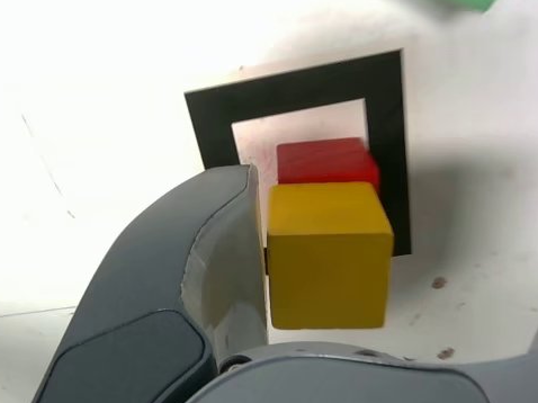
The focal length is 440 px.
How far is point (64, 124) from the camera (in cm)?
20.9
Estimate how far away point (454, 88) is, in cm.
19.4
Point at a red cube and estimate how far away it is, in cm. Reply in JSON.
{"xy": [341, 159], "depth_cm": 18.3}
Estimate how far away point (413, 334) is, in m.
0.262
